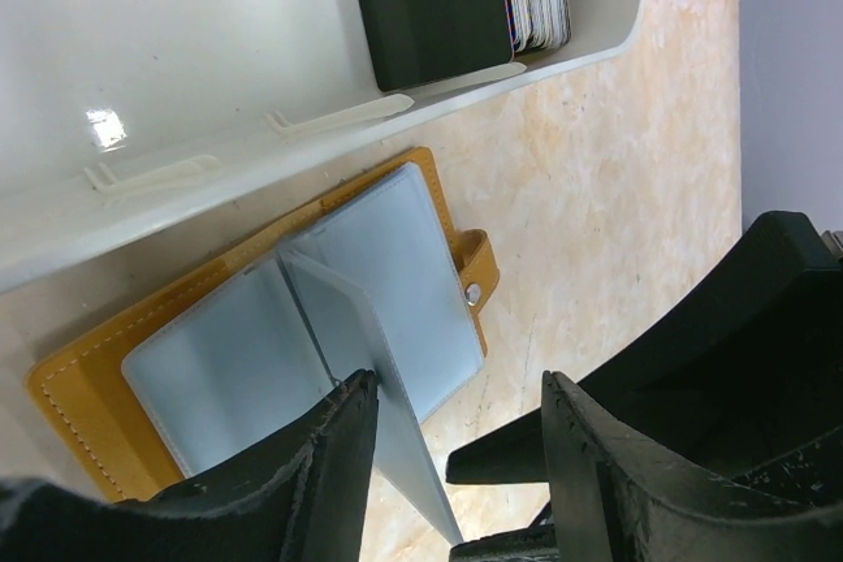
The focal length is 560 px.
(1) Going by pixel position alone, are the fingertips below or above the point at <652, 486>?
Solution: above
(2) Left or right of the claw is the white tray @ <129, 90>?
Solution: left
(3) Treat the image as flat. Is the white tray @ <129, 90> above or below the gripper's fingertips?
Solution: above
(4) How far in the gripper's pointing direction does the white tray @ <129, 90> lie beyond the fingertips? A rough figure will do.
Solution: roughly 0.06m
